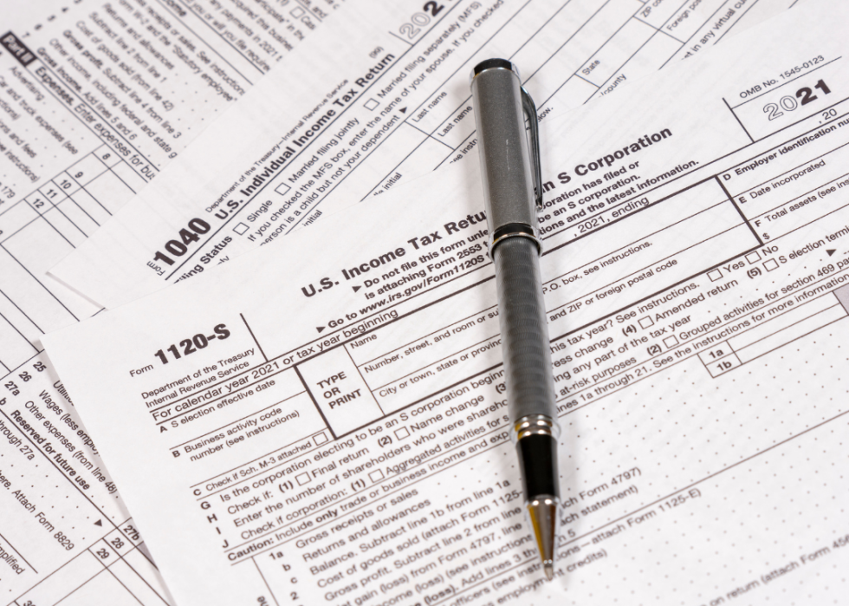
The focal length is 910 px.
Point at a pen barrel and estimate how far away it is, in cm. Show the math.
Pixel: (524, 331)
Edges: (514, 237), (555, 437)
Size in pixels = sqrt((555 - 514)**2 + (437 - 237)**2) = 204 px
True size ~ 5.0 cm
Distance from the camera = focal length * true size / size in pixels = 910 * 5.0 / 204 = 22.3 cm
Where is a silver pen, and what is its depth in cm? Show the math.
Pixel: (519, 284)
Edges: (497, 59), (549, 579)
Size in pixels = sqrt((549 - 497)**2 + (579 - 59)**2) = 523 px
True size ~ 13.2 cm
Distance from the camera = focal length * true size / size in pixels = 910 * 13.2 / 523 = 23.0 cm
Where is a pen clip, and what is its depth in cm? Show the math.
Pixel: (534, 145)
Edges: (523, 87), (541, 210)
Size in pixels = sqrt((541 - 523)**2 + (210 - 87)**2) = 124 px
True size ~ 3.5 cm
Distance from the camera = focal length * true size / size in pixels = 910 * 3.5 / 124 = 25.7 cm
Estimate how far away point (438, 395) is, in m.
0.231
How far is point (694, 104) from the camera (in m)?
0.255
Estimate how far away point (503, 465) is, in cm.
22.2
